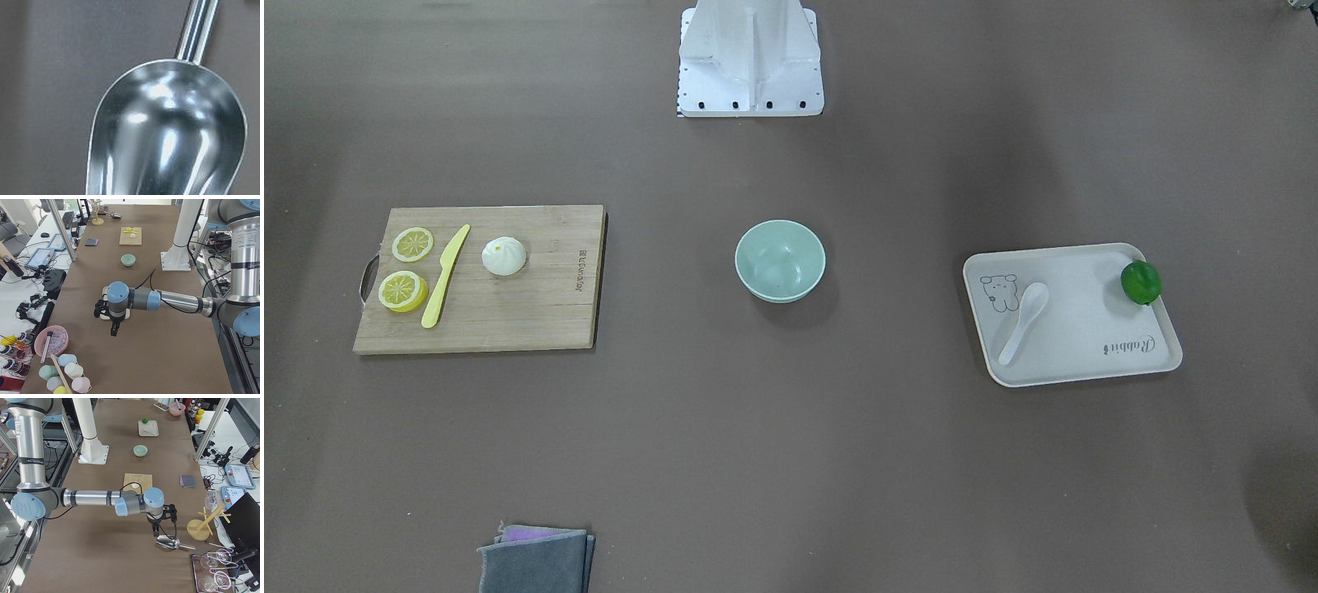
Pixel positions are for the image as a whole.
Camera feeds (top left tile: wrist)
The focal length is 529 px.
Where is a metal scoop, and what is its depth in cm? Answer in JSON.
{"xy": [165, 183], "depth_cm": 34.8}
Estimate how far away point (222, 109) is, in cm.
34.0
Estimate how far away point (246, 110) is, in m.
0.382
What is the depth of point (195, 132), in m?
0.350
